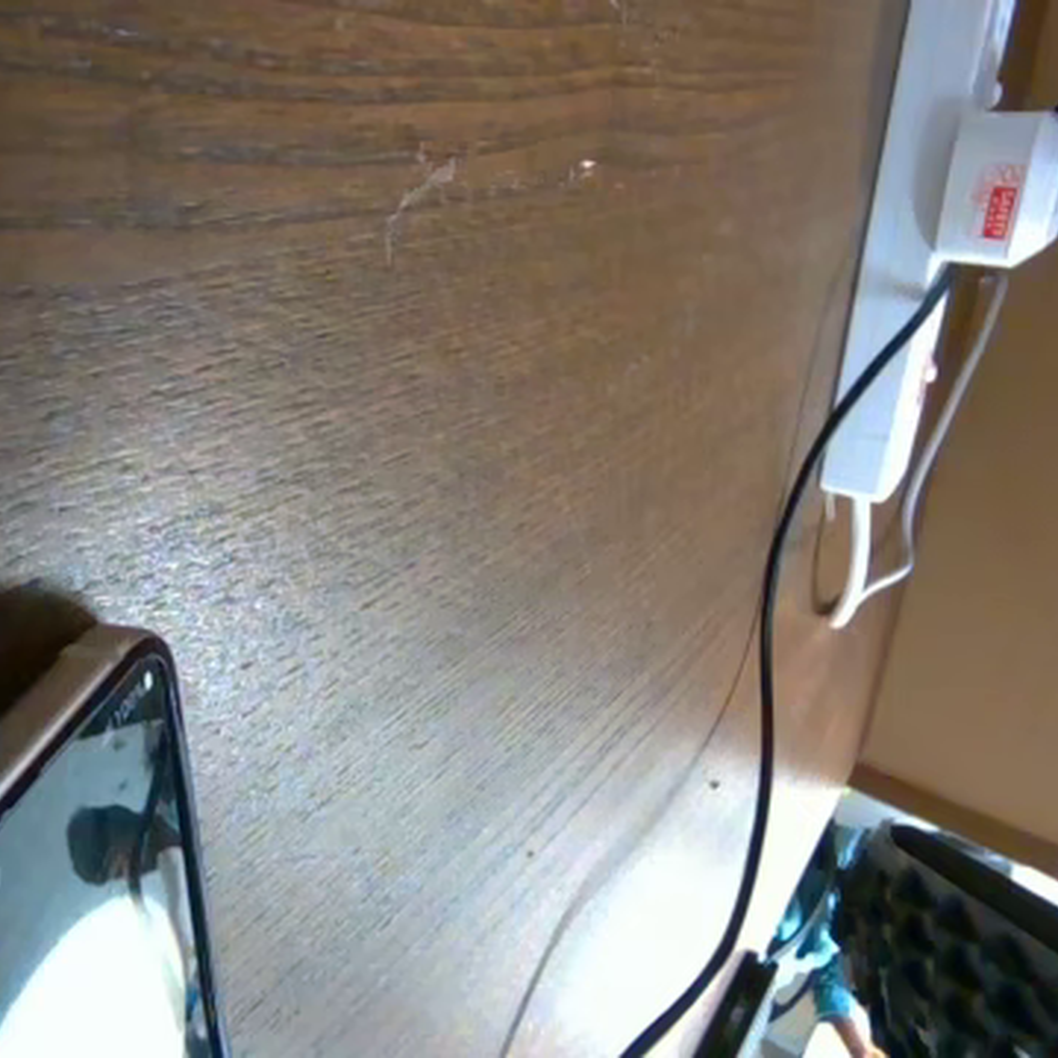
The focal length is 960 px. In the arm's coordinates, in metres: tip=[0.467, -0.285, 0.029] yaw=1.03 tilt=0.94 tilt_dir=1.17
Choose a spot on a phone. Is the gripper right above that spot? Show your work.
Phone: pixel (4, 941)
Spot straight below the gripper: (192, 756)
Offset right in the image ≈ -0.028 m
Offset up in the image ≈ -0.006 m
Image right, in the arm's axes = (cos(yaw), sin(yaw)) = (cos(1.03), sin(1.03)) = (0.515, 0.857)
Image up, in the arm's axes = (-sin(yaw), cos(yaw)) = (-0.857, 0.515)
Move = offset right * image right + offset up * image up = -0.028 * (0.515, 0.857) + (-0.006) * (-0.857, 0.515) = (-0.009, -0.027) m
New position = tip + move = (0.467, -0.285) + (-0.009, -0.027) = (0.458, -0.312) m
Length of the move = sqrt((-0.009)^2 + (-0.027)^2) = 0.028 m
Lined up (within 0.02 m)? 0.028 >= 0.02, so no
